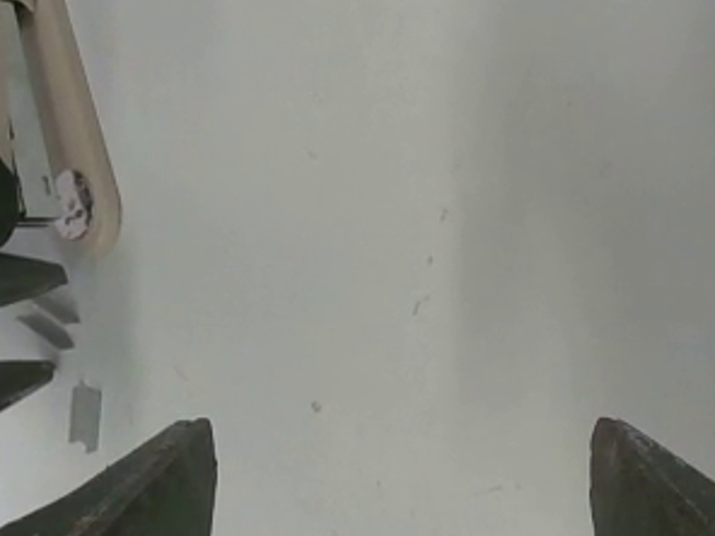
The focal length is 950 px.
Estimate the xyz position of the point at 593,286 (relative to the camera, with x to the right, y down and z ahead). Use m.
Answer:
(0.065, 0.005, 0.256)

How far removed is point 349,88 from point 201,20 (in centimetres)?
7.5

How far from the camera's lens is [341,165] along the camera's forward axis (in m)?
0.311

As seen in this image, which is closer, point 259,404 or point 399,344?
point 399,344

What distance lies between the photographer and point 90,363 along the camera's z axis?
410 millimetres

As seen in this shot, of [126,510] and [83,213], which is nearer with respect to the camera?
[126,510]

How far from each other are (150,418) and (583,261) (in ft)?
0.669

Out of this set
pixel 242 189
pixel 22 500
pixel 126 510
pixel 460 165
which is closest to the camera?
pixel 126 510

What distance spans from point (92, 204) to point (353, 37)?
0.140m

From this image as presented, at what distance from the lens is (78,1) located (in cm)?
39.4

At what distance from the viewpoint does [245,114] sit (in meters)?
0.338

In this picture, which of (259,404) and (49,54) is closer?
(259,404)

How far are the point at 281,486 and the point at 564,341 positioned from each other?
0.130 metres

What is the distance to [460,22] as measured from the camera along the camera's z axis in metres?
0.277

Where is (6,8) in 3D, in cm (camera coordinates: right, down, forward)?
(-13.9, -10.2, 38.7)

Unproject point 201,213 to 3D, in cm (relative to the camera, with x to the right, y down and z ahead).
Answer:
(-5.7, -2.0, 35.7)

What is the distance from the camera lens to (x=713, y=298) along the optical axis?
0.235 m

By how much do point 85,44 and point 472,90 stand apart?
18.9 centimetres

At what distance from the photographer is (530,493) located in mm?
275

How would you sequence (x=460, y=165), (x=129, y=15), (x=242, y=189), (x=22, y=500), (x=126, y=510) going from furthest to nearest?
(x=22, y=500) > (x=129, y=15) > (x=242, y=189) > (x=460, y=165) > (x=126, y=510)

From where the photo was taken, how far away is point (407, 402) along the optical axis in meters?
0.302

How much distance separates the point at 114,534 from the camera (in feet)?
0.322

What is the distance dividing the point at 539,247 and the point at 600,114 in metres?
0.040
